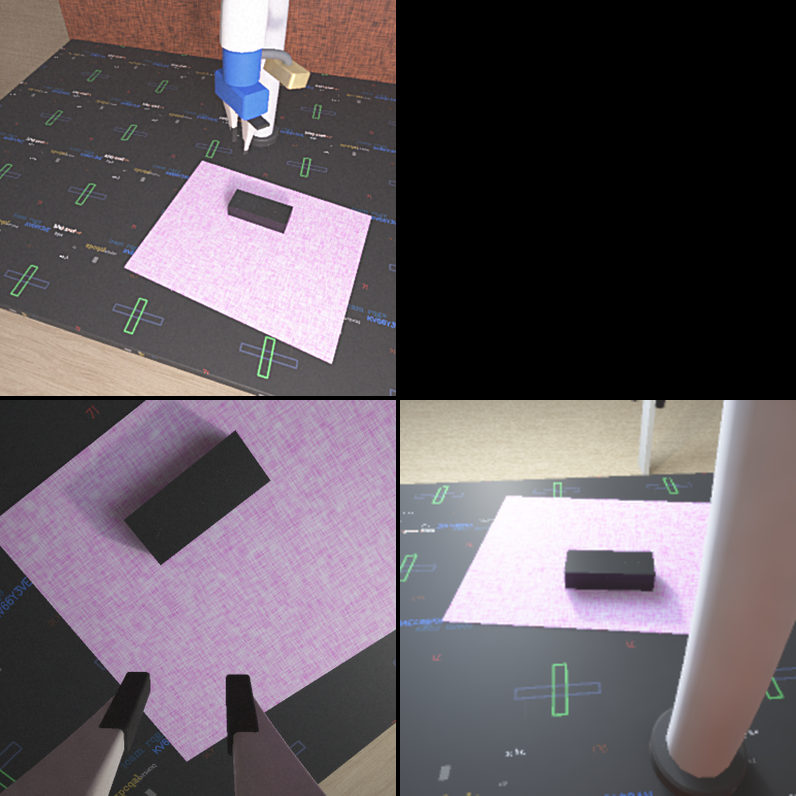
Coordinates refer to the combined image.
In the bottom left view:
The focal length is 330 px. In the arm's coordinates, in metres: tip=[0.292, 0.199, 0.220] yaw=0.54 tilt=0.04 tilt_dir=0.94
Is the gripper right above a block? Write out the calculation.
Block: at (198, 498)
Going straight down, the gripper lands at: (200, 565)
Offset right in the picture ≈ -0.002 m
Offset up in the picture ≈ 0.069 m
Picture right, in the arm's axes = (cos(yaw), sin(yaw)) = (cos(0.54), sin(0.54)) = (0.858, 0.514)
Picture up, in the arm's axes = (-sin(yaw), cos(yaw)) = (-0.514, 0.858)
Move = offset right × picture right + offset up × picture up = -0.002 × (0.858, 0.514) + 0.069 × (-0.514, 0.858) = (-0.037, 0.058) m
Target = tip + move = (0.292, 0.199) + (-0.037, 0.058) = (0.255, 0.257) m
Length of the move = √((-0.037)² + 0.058²) = 0.069 m
Lined up (within 0.02 m)? 0.069 ≥ 0.02, so no
